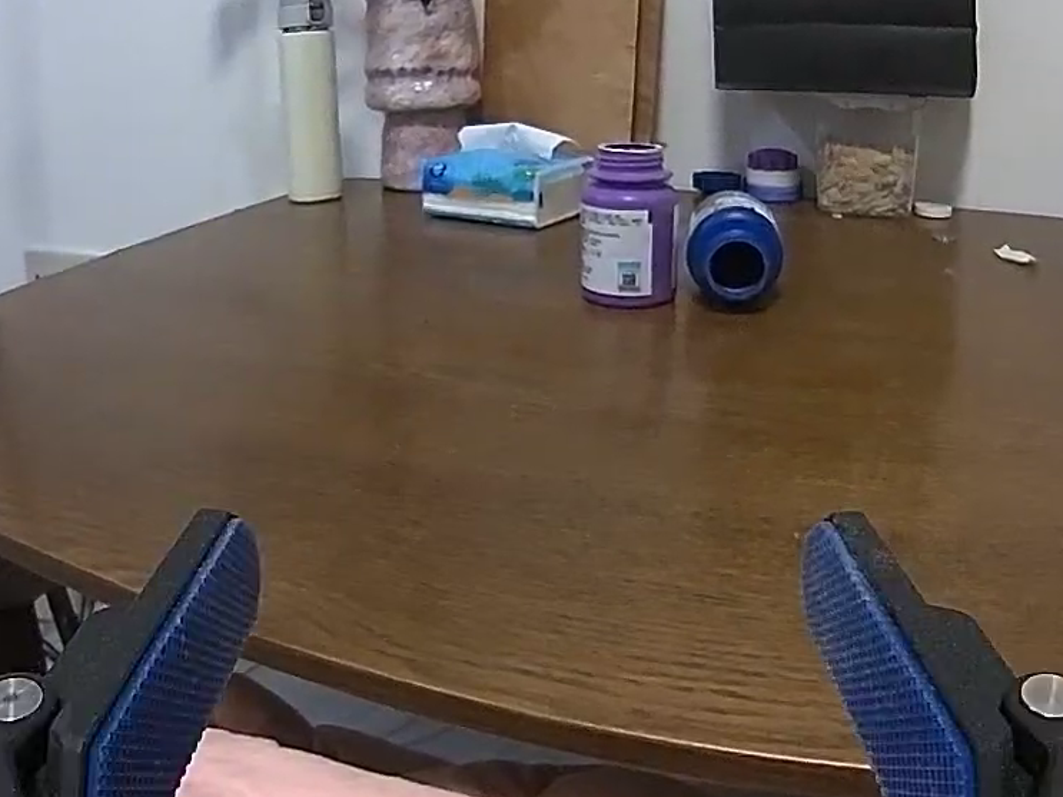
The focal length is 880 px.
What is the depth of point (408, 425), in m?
0.401
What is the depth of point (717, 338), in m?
0.505
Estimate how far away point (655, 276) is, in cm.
55.4
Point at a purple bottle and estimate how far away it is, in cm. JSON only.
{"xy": [627, 192], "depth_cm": 54.4}
